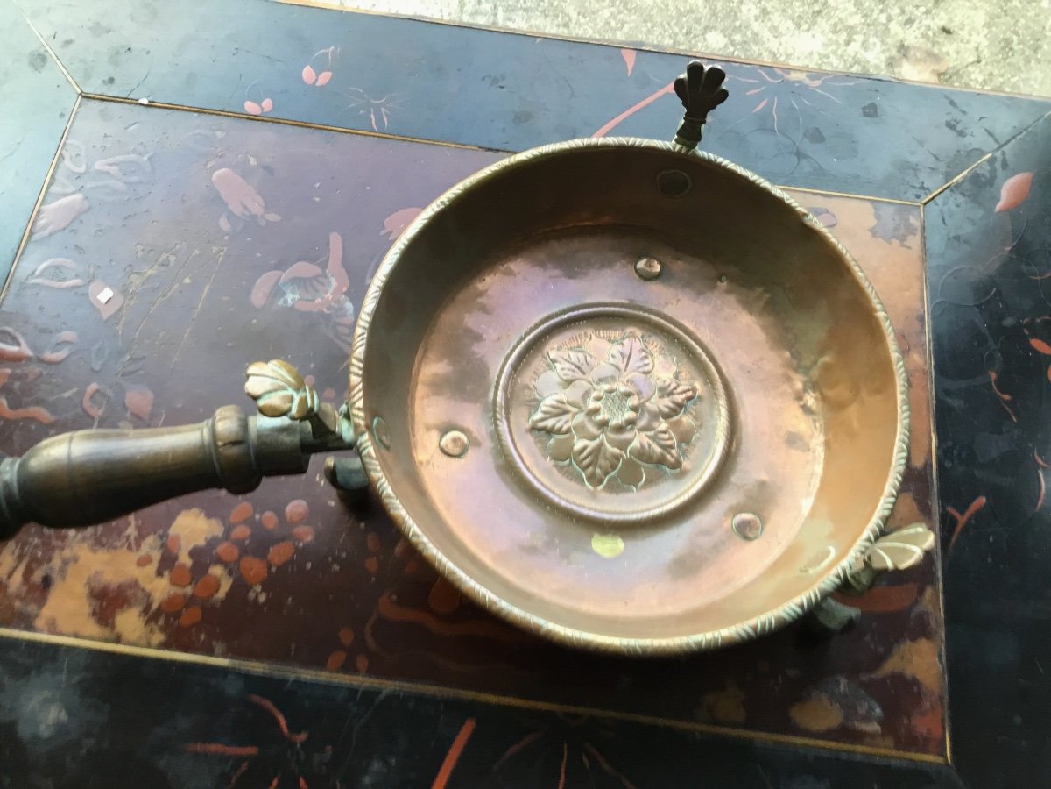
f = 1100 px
3D dist the embossed floral medallion @ (611, 412) to the copper bowl wall @ (694, 328) - 5.4 centimeters
distance from camera to the spot at (975, 62) - 58.6 centimeters
the copper bowl wall depth from viewpoint - 45.9 centimeters
the decorative brass bracket @ (869, 570) distance from viewpoint - 37.4 centimeters
measured depth of the embossed floral medallion @ (611, 412) - 43.9 centimeters
closer to viewer the shell-shaped brass ornament @ (899, 548) vs the spot at (17, 563) - the shell-shaped brass ornament @ (899, 548)
camera-to-spot at (239, 521) distance - 44.8 centimeters
